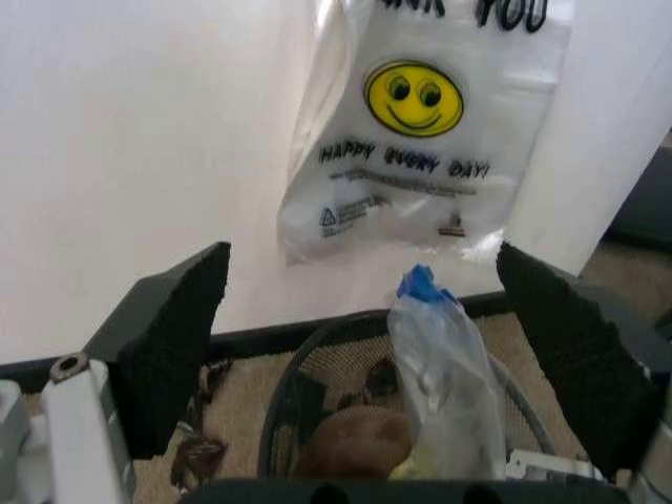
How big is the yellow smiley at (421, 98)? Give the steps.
Real size: about 10.7 cm
Endpoints: (365, 98), (461, 98)
Apparent size = 461 - 365 = 96 px
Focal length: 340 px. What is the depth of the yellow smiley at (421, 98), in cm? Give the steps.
Depth = focal length * real size / apparent size = 340 * 10.7 / 96 = 37.9 cm
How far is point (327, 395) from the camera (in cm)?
55.8
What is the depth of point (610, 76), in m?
0.474
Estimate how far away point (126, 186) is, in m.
0.382
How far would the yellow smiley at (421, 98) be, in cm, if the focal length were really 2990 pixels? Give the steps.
Depth = focal length * real size / apparent size = 2990 * 10.7 / 96 = 333.3 cm
